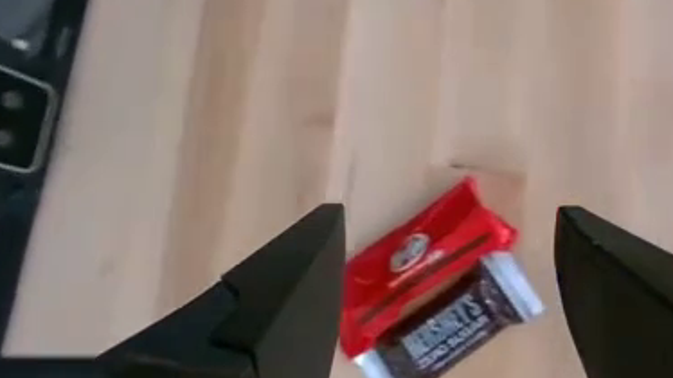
To reach the horizontal middle of the picture, the dark bar at (447,333) must slide left.
For the dark bar at (447,333) to end up where the red bar at (416,256) is, the camera-frame move is 0.013m to the left, 0.032m up and 0.001m back.
